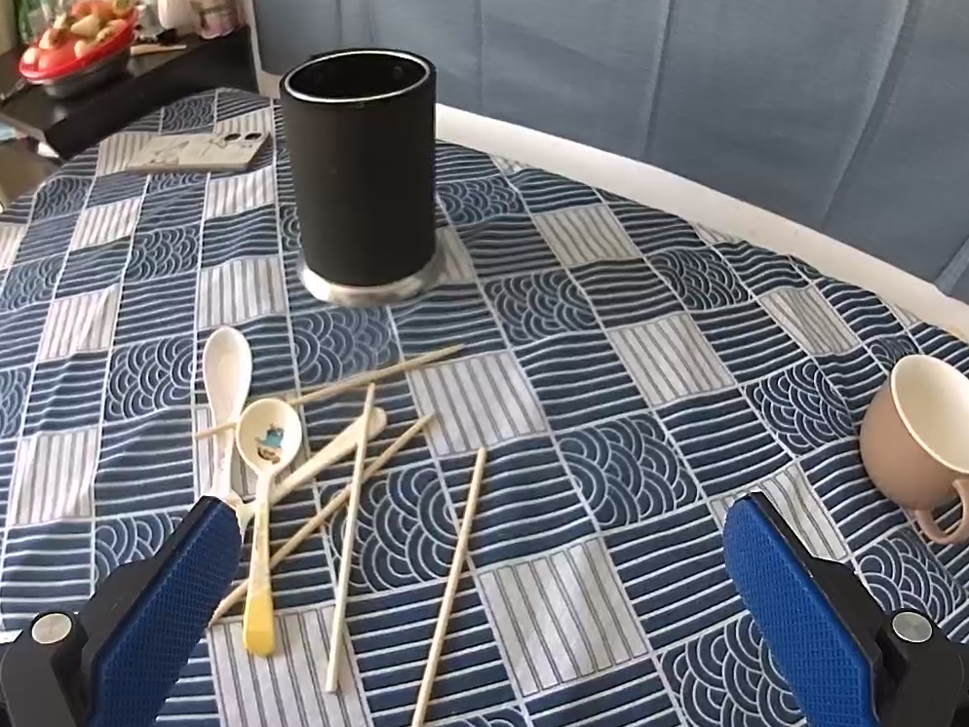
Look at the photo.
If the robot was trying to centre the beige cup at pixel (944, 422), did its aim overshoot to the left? yes
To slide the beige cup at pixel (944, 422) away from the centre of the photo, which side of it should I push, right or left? left
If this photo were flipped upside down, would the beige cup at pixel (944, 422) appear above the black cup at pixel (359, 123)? yes
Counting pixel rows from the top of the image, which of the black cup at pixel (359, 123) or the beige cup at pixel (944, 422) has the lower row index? the black cup
